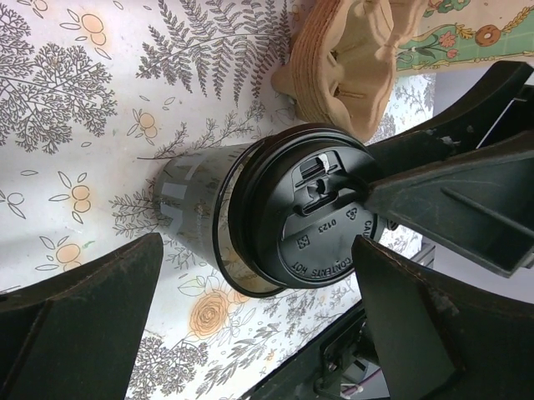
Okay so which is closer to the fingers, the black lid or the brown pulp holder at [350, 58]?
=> The black lid.
